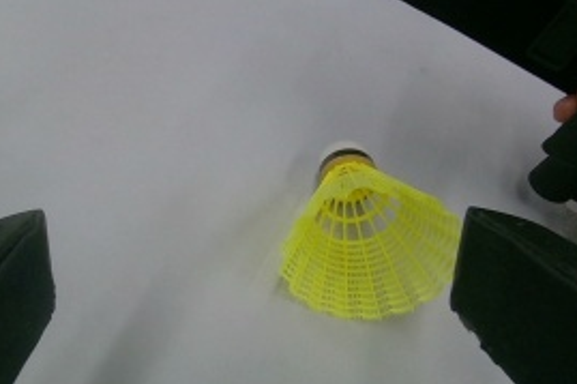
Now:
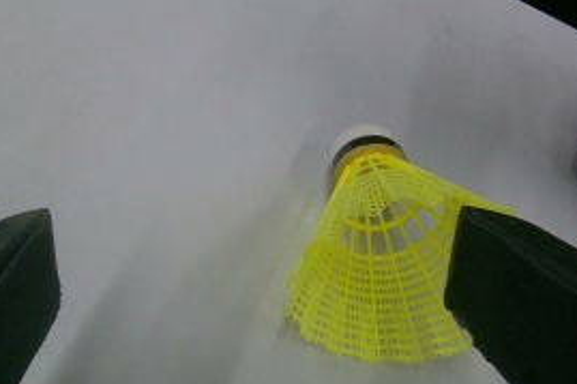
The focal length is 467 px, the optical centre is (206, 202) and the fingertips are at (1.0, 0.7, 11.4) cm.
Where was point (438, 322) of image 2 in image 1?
[392, 290]
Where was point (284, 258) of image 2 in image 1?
[278, 239]
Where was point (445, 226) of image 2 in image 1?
[404, 221]
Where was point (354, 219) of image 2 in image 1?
[334, 213]
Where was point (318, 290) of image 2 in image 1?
[303, 262]
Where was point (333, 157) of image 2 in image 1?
[320, 164]
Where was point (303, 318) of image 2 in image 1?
[291, 280]
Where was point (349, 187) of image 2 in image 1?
[330, 188]
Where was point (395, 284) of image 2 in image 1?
[363, 262]
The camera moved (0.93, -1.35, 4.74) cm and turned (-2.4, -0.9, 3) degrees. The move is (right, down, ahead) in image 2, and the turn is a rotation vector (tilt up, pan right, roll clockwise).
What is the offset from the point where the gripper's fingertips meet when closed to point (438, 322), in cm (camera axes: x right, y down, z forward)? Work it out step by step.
Same point in image 1: (392, 290)
Lens distortion: small
Corrected for the turn = (392, 290) rotated by (2.4, 0.9, -3) degrees = (403, 260)
Disparity in y = 260 - 322 = -62 px
Pixels from centre = 260 - 202 = 58 px
Depth = (focal length · move down - pixels from centre · move ahead) / disparity = (467 · (-1.35) - 58 · 4.74) / (-62) = (-630.45 - 274.92) / (-62) = -905.37 / (-62) = 14.6 cm
Right of the camera = (x - centre x) · depth / focal length = (438 - 206) · 14.6 / 467 = 7.3 cm
Down from the camera = (y - centre y) · depth / focal length = (322 - 202) · 14.6 / 467 = 3.8 cm
From the fingertips = (right, down, depth) - fingertips = (7.3, 3.8, 14.6) - (1.0, 0.7, 11.4) = (6.3, 3.1, 3.2) cm
Between the fingers? no
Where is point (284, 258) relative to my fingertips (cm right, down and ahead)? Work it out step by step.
Same point in image 1: (278, 239)
Lens distortion: small
Corrected for the turn = (278, 239) rotated by (2.4, 0.9, -3) degrees = (287, 215)
Disparity in y = 215 - 258 = -43 px
Pixels from centre = 215 - 202 = 13 px
Depth = (focal length · move down - pixels from centre · move ahead) / disparity = (467 · (-1.35) - 13 · 4.74) / (-43) = (-630.45 - 61.62) / (-43) = -692.07 / (-43) = 16.1 cm
Right of the camera = (x - centre x) · depth / focal length = (284 - 206) · 16.1 / 467 = 2.7 cm
Down from the camera = (y - centre y) · depth / focal length = (258 - 202) · 16.1 / 467 = 1.9 cm
From the fingertips = (right, down, depth) - fingertips = (2.7, 1.9, 16.1) - (1.0, 0.7, 11.4) = (1.7, 1.2, 4.7) cm
Between the fingers? no
